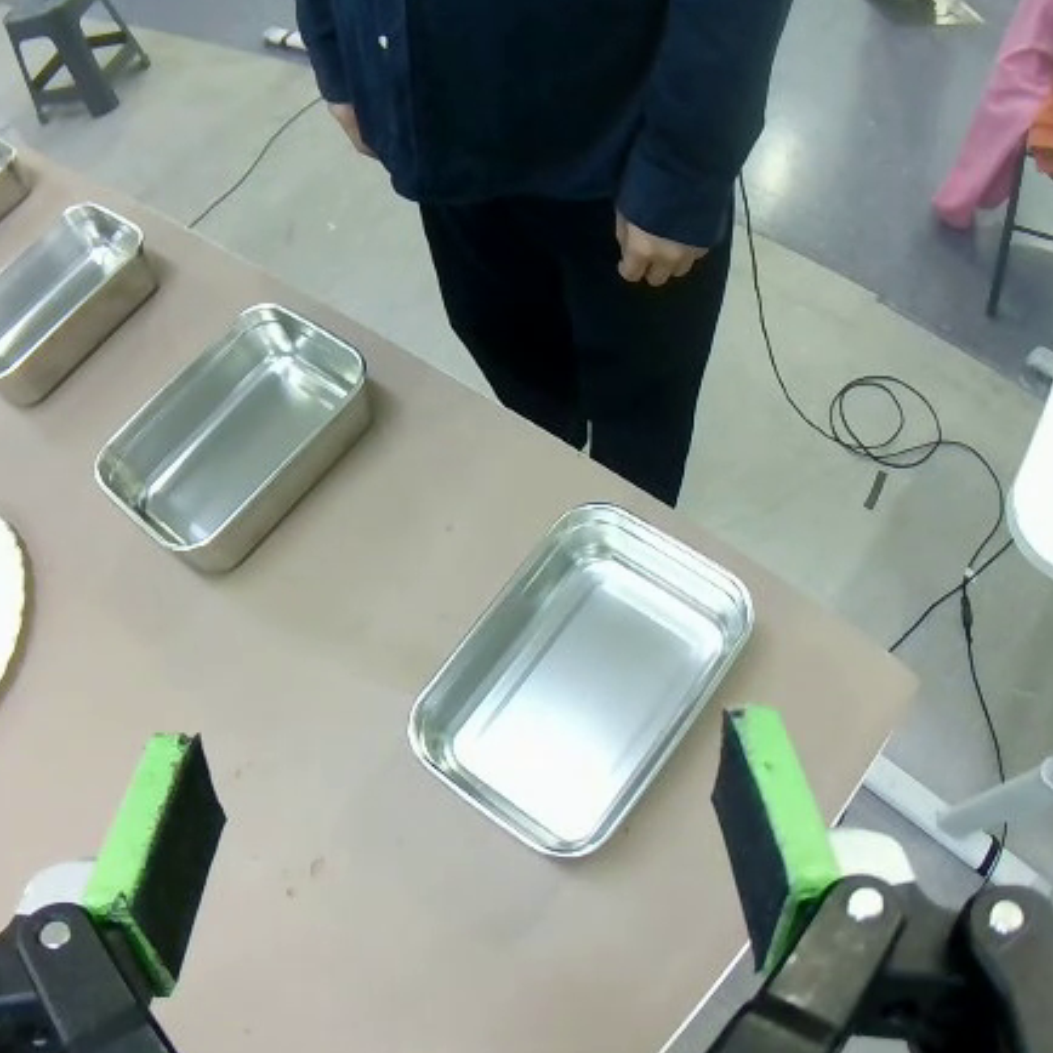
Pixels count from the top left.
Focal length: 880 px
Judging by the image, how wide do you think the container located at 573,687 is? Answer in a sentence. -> The true width of the container located at 573,687 is 0.129 metres.
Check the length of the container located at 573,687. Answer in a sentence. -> Measured end to end, the container located at 573,687 is approximately 0.184 metres.
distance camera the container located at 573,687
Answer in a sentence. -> The scene depth at the container located at 573,687 is 0.504 metres.
